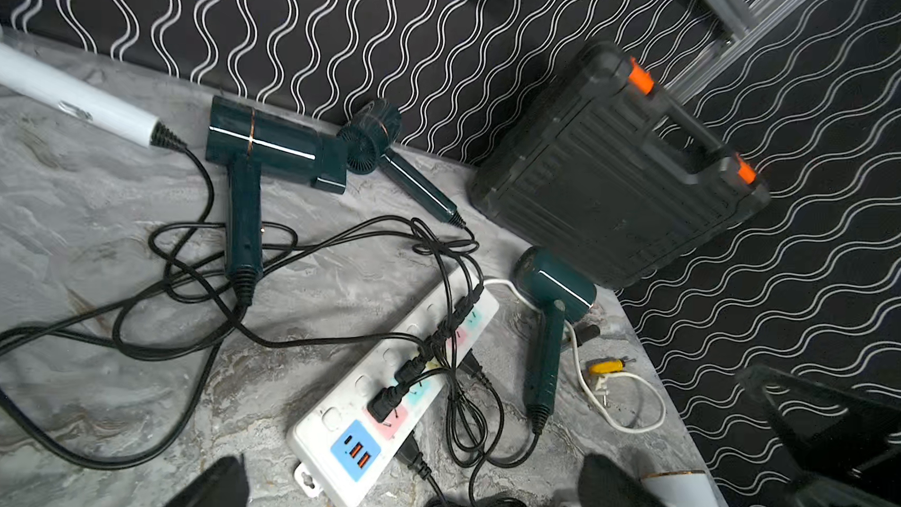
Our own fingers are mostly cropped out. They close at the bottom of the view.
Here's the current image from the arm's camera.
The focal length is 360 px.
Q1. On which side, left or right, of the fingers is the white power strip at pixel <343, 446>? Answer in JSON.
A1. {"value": "left"}

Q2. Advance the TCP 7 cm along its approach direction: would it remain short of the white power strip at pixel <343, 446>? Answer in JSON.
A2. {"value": true}

